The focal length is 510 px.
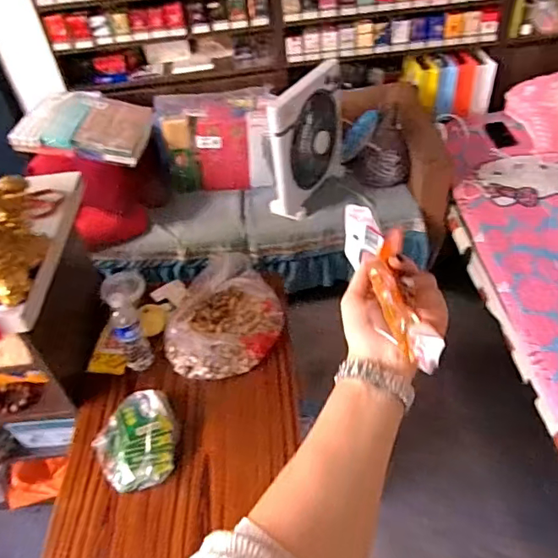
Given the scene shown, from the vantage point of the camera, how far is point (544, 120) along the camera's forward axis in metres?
1.583

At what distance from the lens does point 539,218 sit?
1440mm

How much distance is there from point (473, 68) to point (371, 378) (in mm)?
1715

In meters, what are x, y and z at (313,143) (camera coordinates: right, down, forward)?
(0.105, -0.416, 1.572)

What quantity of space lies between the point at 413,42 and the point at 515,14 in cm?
33.2

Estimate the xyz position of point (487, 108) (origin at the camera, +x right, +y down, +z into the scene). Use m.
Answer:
(0.735, -0.601, 1.810)

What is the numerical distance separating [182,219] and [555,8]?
4.625 feet

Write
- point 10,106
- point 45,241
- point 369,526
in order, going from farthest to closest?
point 10,106 → point 45,241 → point 369,526

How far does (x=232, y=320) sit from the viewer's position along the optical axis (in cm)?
124.2

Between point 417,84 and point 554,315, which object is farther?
point 417,84

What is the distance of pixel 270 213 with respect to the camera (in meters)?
1.709

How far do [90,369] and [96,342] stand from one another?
74 mm

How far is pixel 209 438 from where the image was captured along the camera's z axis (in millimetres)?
1075

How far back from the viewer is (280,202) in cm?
161.3

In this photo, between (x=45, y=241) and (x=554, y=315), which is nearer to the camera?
(x=45, y=241)

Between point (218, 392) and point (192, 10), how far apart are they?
124.4 cm

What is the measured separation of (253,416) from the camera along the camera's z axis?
1108 millimetres

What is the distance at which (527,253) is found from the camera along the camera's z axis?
1381mm

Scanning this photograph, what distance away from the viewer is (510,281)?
1339 mm

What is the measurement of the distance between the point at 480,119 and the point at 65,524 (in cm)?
175.0

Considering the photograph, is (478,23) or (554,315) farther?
(478,23)

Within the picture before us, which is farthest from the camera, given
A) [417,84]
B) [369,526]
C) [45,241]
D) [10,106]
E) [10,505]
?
[10,106]

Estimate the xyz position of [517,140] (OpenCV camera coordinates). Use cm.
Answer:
(78.9, -45.7, 169.4)
